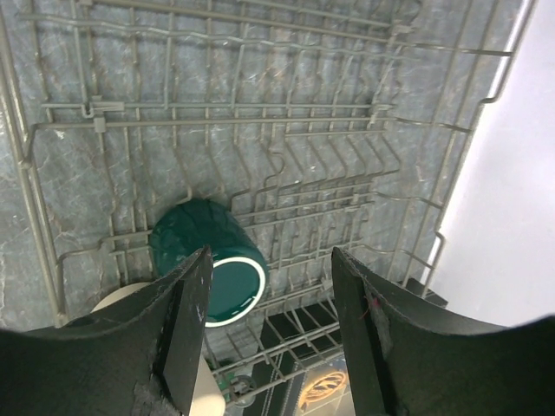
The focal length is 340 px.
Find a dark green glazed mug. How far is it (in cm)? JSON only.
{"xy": [195, 224], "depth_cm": 28.9}
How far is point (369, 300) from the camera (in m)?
0.09
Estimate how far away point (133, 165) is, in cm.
28.7
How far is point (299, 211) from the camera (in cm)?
41.4
